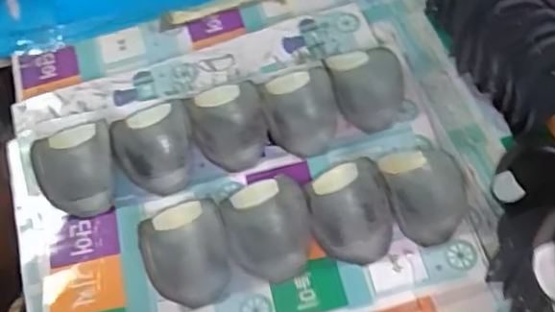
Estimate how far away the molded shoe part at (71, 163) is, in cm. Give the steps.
Edge pixels: (82, 123), (82, 218)
Actual size ≈ 12.5 cm
Size in pixels = 218 - 123 = 95 px
Focal length ≈ 610 px
Distance = focal length · actual size / size in pixels = 610 · 12.5 / 95 = 80.3 cm
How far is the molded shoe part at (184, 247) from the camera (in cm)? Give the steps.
Edge pixels: (171, 206), (203, 307)
Actual size ≈ 12.9 cm
Size in pixels = √((203 - 171)² + (307 - 206)²) = 106 px
Distance = focal length · actual size / size in pixels = 610 · 12.9 / 106 = 74.2 cm
